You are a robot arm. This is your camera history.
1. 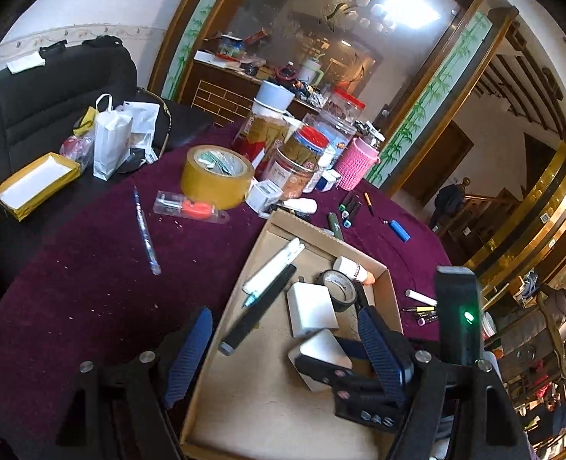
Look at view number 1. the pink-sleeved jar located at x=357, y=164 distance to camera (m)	0.58
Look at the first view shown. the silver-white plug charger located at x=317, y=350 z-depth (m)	0.20
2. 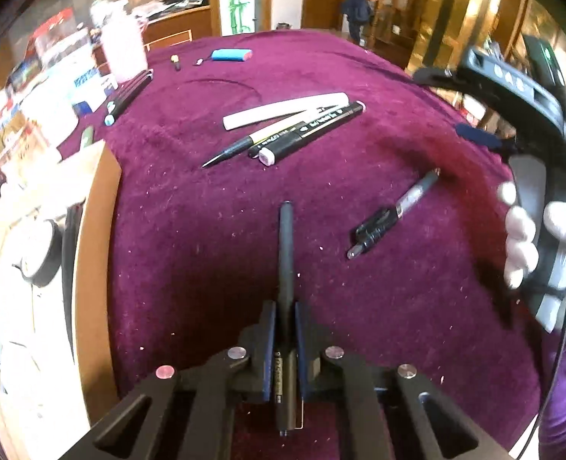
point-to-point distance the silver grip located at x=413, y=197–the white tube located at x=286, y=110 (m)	0.15
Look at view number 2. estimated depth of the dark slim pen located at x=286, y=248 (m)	0.14
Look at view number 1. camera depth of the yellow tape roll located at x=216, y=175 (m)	0.30
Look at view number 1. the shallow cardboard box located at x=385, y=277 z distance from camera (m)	0.34
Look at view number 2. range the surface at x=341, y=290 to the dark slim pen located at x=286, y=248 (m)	0.04
